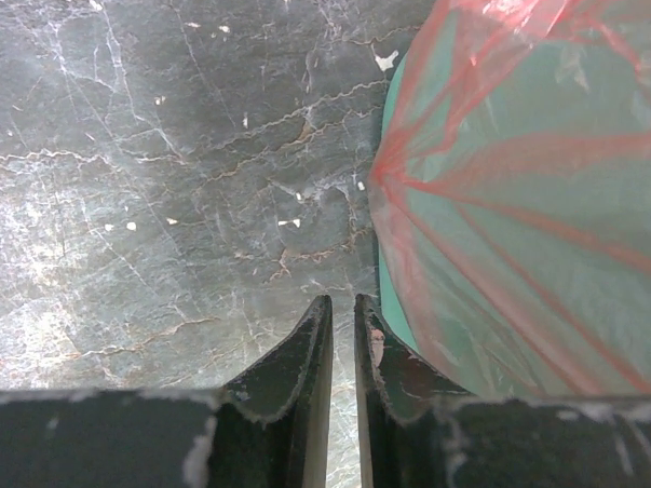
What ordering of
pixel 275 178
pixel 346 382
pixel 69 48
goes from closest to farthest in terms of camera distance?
pixel 69 48
pixel 275 178
pixel 346 382

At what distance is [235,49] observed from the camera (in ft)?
0.560

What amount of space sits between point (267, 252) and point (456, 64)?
0.101 meters

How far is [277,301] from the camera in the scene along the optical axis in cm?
19.2

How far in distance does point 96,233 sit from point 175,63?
0.065 m

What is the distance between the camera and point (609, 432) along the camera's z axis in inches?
1.19

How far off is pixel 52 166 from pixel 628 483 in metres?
0.173

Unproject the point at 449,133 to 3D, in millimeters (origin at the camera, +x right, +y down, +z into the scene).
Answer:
(46, -41, 172)

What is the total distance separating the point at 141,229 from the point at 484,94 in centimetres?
13.3

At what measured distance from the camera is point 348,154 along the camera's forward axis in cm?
19.2

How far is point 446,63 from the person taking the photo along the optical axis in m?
0.169

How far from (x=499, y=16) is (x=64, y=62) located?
5.86 inches

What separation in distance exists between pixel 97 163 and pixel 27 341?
6.6 centimetres

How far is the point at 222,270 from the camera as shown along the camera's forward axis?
18.2 cm

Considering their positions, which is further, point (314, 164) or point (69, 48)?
point (314, 164)

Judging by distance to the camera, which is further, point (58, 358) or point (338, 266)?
point (338, 266)

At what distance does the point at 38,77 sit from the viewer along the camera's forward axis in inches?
5.98

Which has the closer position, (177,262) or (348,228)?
(177,262)

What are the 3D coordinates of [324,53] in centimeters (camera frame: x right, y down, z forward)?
(0.0, -7.4, 18.2)

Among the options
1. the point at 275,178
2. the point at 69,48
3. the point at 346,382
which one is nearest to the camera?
the point at 69,48

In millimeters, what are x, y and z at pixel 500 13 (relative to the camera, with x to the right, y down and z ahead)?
(63, -83, 165)

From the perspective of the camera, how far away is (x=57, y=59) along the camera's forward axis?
15.3cm

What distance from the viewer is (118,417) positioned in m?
0.033
